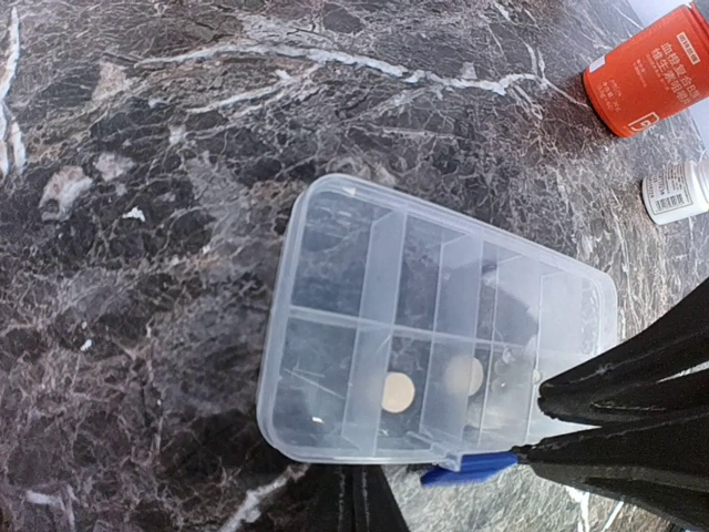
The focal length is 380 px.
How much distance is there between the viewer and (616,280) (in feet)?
0.528

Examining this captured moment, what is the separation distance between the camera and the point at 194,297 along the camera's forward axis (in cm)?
9.0

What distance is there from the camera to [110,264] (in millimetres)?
83

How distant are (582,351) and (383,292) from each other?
0.319 ft

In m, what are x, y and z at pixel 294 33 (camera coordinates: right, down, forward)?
(-0.018, -0.081, 0.114)

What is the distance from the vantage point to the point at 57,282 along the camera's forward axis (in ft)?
0.251

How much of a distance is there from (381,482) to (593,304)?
0.127m

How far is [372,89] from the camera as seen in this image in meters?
0.122

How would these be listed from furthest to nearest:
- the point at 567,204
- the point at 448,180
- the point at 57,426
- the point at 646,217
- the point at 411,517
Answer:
the point at 646,217, the point at 567,204, the point at 448,180, the point at 411,517, the point at 57,426

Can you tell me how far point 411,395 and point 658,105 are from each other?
21.0 cm

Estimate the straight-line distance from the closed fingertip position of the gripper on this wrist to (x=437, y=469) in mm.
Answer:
28

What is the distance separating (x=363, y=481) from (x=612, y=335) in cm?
13.4

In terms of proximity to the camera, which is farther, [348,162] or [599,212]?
[599,212]

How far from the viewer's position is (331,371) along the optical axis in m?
0.098

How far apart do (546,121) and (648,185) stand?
0.102 metres

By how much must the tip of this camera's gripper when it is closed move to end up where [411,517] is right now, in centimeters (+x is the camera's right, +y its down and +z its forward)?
(1.8, 2.4, 0.8)

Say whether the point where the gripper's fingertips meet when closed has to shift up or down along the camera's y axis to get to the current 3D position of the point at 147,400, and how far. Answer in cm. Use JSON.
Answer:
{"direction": "up", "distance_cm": 2.1}

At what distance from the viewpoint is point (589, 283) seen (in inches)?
5.73

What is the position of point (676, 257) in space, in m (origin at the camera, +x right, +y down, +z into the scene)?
(0.242, -0.007, 0.205)

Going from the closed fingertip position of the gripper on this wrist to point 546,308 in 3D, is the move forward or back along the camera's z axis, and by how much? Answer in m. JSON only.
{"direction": "forward", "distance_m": 0.040}

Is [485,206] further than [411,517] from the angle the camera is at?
Yes

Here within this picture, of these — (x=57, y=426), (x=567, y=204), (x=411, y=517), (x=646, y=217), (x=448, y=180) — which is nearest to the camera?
(x=57, y=426)

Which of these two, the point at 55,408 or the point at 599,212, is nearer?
the point at 55,408

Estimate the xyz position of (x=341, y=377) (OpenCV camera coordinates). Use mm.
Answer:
(-1, 29, 98)

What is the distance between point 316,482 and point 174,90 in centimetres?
11.9

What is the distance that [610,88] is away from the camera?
167 millimetres

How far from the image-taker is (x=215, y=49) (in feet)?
0.337
